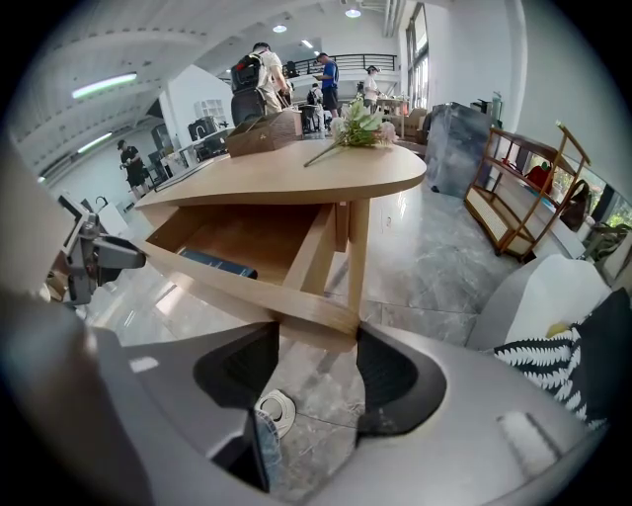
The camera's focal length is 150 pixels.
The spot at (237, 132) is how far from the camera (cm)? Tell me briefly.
40.9 cm or so.

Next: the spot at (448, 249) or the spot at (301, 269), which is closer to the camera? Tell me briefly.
The spot at (301, 269) is closer to the camera.

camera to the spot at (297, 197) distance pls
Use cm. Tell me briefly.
About 13.9 cm.

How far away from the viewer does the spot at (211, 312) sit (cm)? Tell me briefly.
Around 49.6 cm.

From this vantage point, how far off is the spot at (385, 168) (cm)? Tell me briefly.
It's 17.3 cm away.

